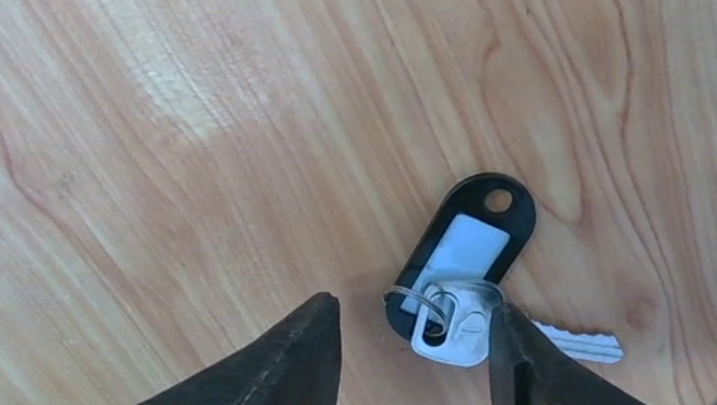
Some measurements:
Tell me the distance between the camera and point (398, 44).
a) 134 millimeters
b) 64 millimeters
a) 134 millimeters
Camera distance of point (601, 259)?
a) 101 millimeters
b) 146 millimeters
b) 146 millimeters
Of point (115, 377) and point (282, 11), is the latter farther from the camera?
a) Yes
b) No
b) No
How far do you reckon point (282, 11) is from point (104, 175)?
a) 57 millimeters
b) 29 millimeters
a) 57 millimeters
Point (417, 98) is how far from the camera?
a) 138 millimeters
b) 299 millimeters
a) 138 millimeters
What's the range from the camera to point (104, 175)?
a) 245 millimeters
b) 98 millimeters
c) 155 millimeters
c) 155 millimeters
Straight-line distance, point (601, 259) to point (398, 44)?
a) 143 millimeters
b) 68 millimeters
c) 47 millimeters
d) 99 millimeters
b) 68 millimeters
Estimate the real-world distance between point (115, 377) and point (190, 158).
a) 69 millimeters
b) 34 millimeters
a) 69 millimeters
